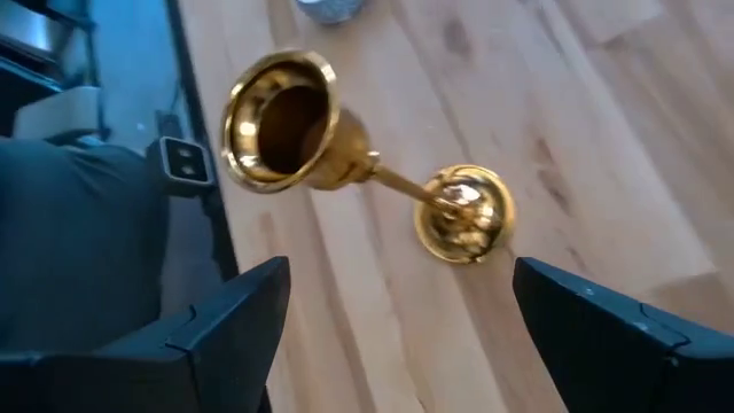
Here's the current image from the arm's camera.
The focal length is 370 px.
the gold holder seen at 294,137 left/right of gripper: left
